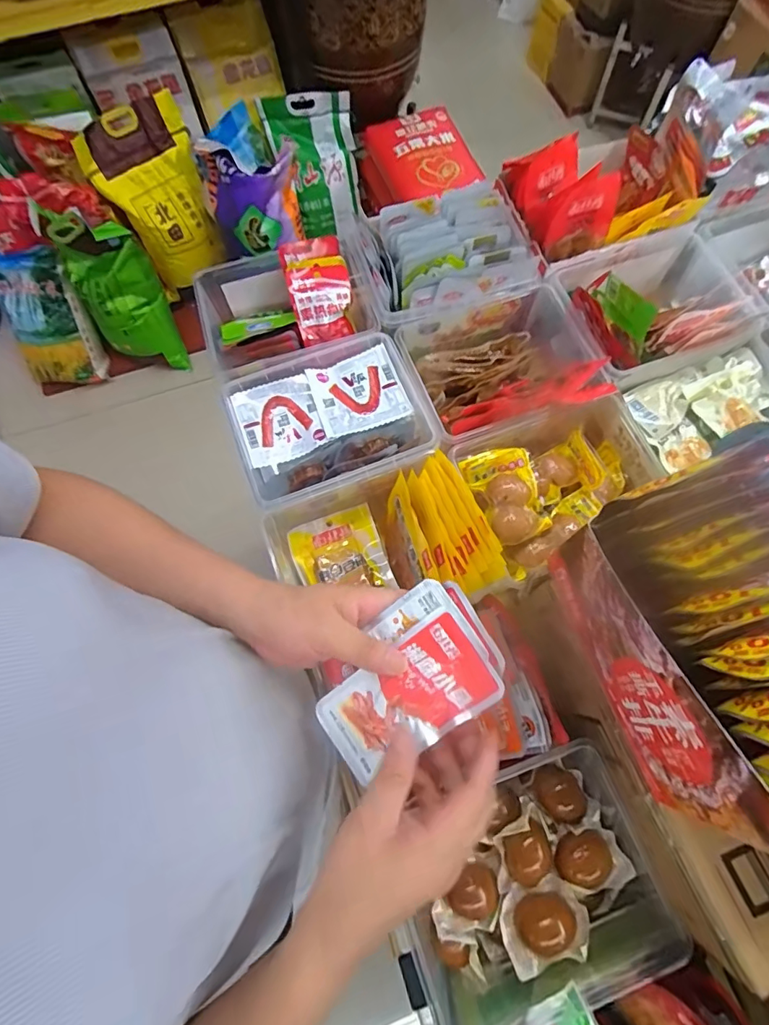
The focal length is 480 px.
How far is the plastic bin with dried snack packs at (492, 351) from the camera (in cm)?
56.2
